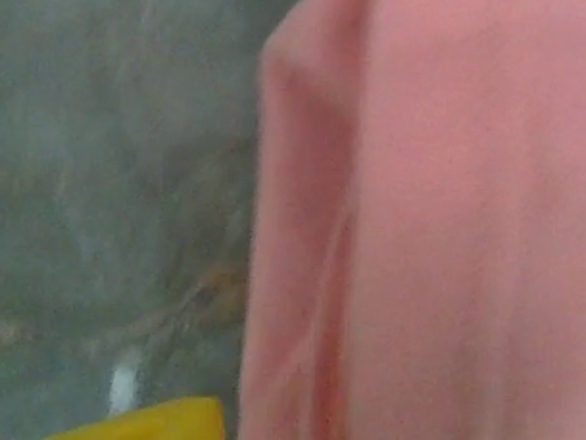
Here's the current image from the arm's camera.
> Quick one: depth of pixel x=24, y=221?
5.3 inches.
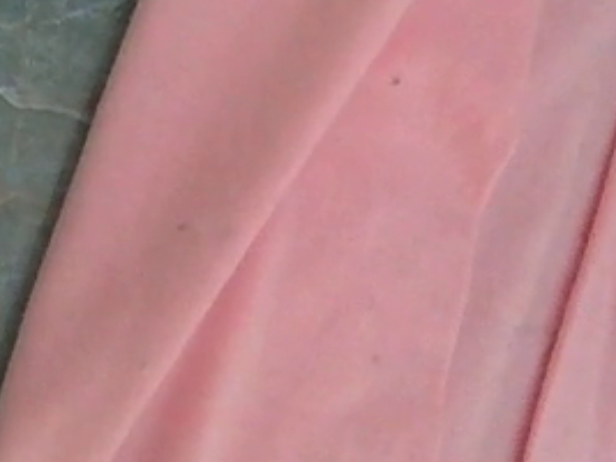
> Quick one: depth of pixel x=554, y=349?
9.4 inches.
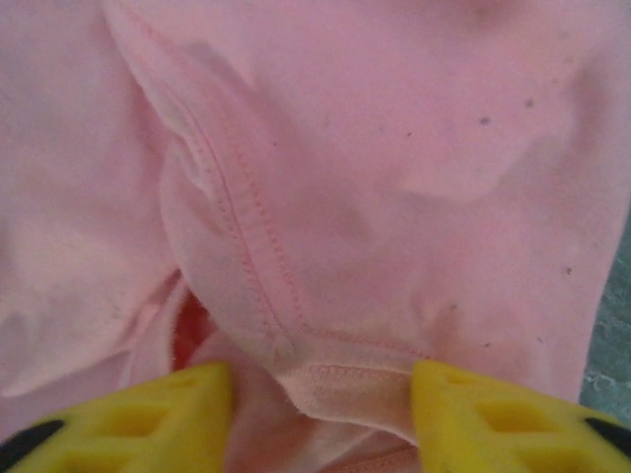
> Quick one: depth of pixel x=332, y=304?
3.8 inches.
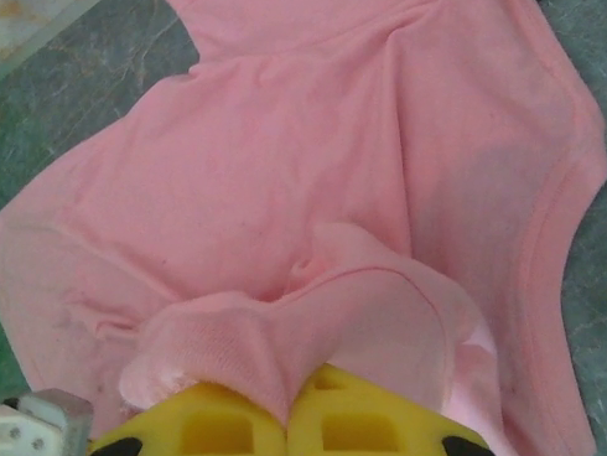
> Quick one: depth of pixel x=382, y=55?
11.0 inches.
